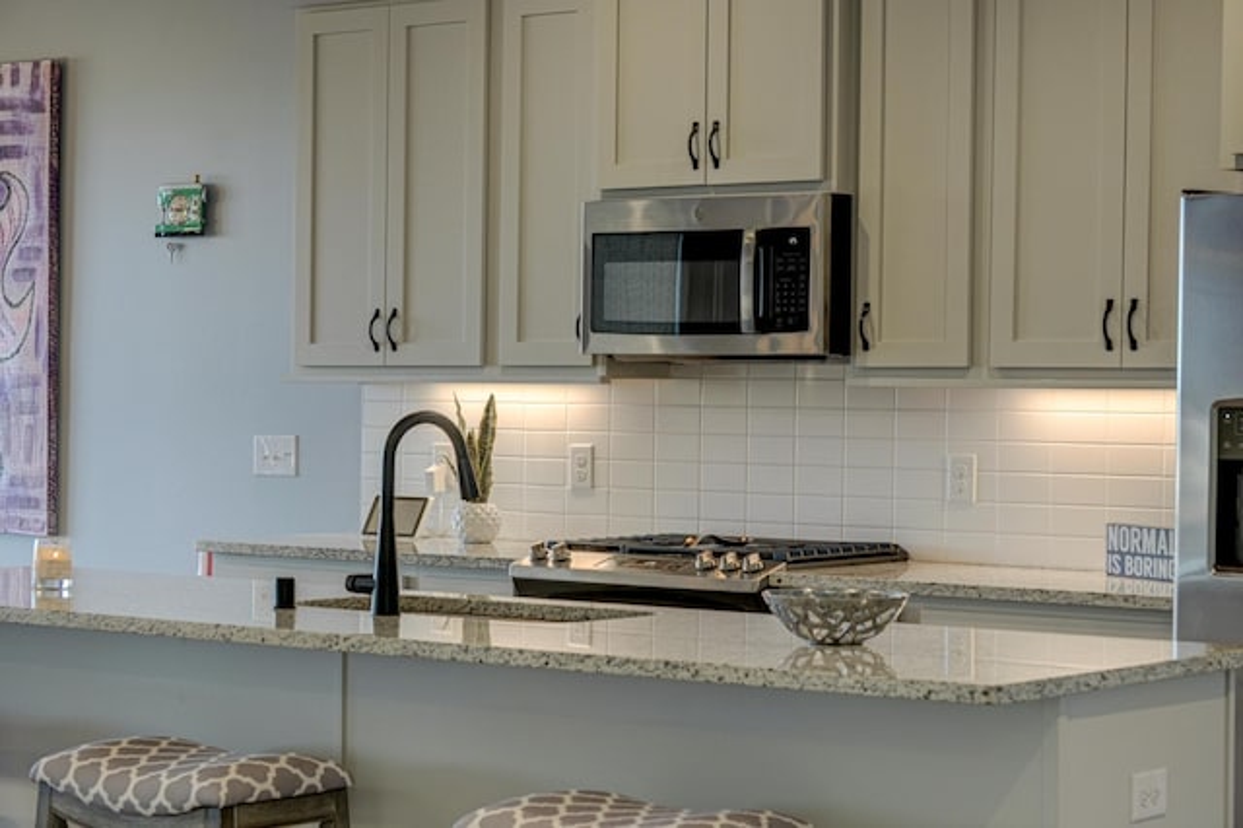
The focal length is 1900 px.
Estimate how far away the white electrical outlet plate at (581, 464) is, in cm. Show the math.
Endpoints: (581, 443), (581, 490)
Actual size ~ 13.1 cm
Apparent size = 490 - 443 = 47 px
Depth = focal length * actual size / apparent size = 1900 * 13.1 / 47 = 529.6 cm
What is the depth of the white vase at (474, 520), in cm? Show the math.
Endpoints: (454, 523), (501, 523)
Actual size ~ 12.9 cm
Apparent size = 501 - 454 = 47 px
Depth = focal length * actual size / apparent size = 1900 * 12.9 / 47 = 521.5 cm
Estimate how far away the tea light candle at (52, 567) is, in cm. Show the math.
Endpoints: (52, 537), (52, 591)
Actual size ~ 10.4 cm
Apparent size = 591 - 537 = 54 px
Depth = focal length * actual size / apparent size = 1900 * 10.4 / 54 = 365.9 cm
